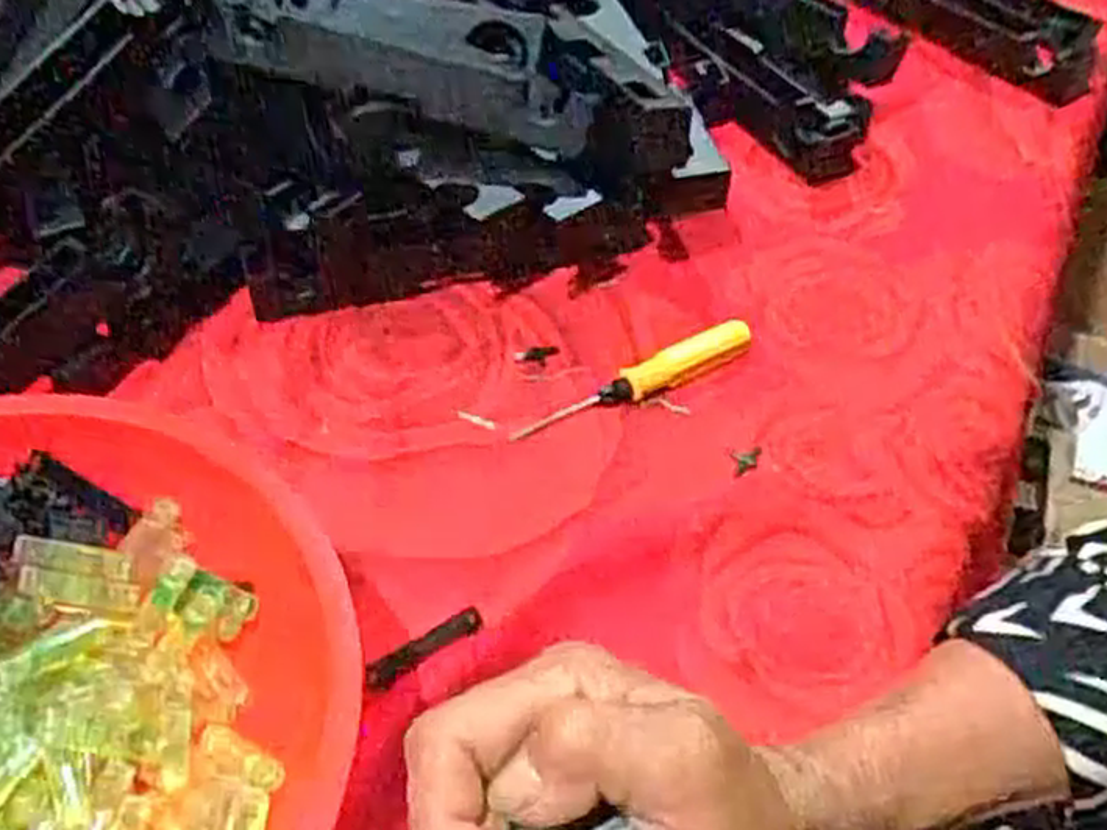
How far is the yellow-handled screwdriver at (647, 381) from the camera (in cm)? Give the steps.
Opposite edges: (513, 441), (748, 324)
True span across the line of sight ≈ 11.7 cm
Apparent span = sqrt((748 - 513)^2 + (441 - 324)^2) = 263 px
Focal length ≈ 1150 px
Depth = focal length * true span / apparent span = 1150 * 11.7 / 263 = 51.2 cm
